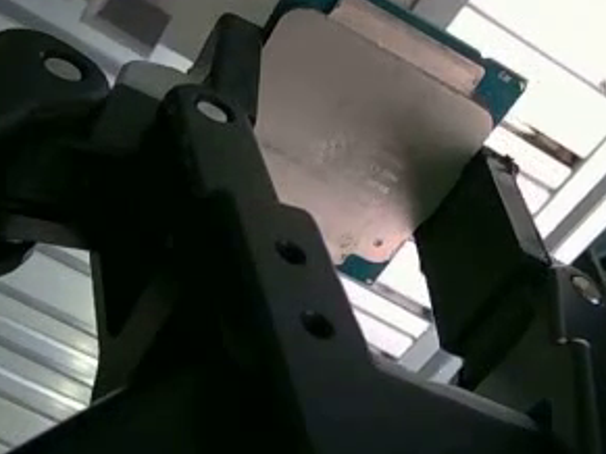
**Question:** Need depth of the cpu located at (x=371, y=134) from the camera. Answer in mm. Leave out the unit.
**Answer:** 144

**Question:** Which is nearer to the camera, would you say: the point at (x=340, y=71) or the point at (x=559, y=190)?
**Answer:** point at (x=340, y=71)

**Question:** The point at (x=344, y=405) and the point at (x=146, y=30): how much farther off is the second one? Answer in mm. Leave out the unit.
**Answer:** 273

